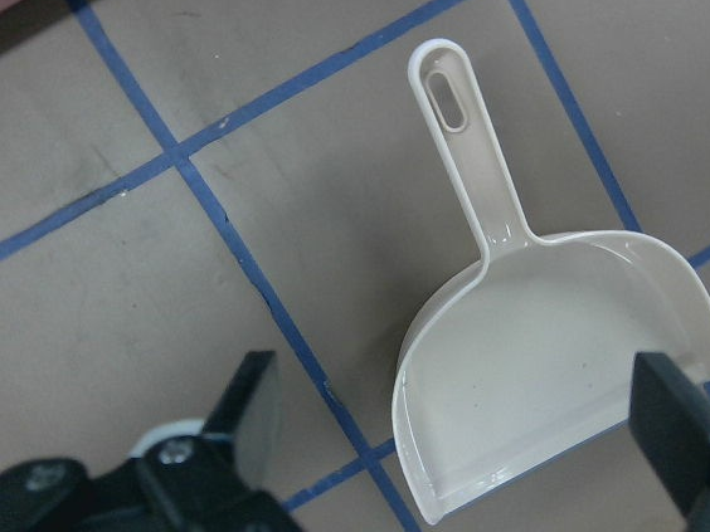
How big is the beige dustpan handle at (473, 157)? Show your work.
Real size ≈ 14.7 cm
Opposite edges: (427, 41), (510, 249)
Apparent size = √((510 - 427)² + (249 - 41)²) = 224 px
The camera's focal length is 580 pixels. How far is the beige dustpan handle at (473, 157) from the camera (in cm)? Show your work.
Depth = focal length · real size / apparent size = 580 · 14.7 / 224 = 38.1 cm
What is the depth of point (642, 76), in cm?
39.8
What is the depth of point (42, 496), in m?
0.09
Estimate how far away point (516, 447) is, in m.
0.40
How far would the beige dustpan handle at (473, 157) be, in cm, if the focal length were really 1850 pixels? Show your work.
Depth = focal length · real size / apparent size = 1850 · 14.7 / 224 = 121.4 cm
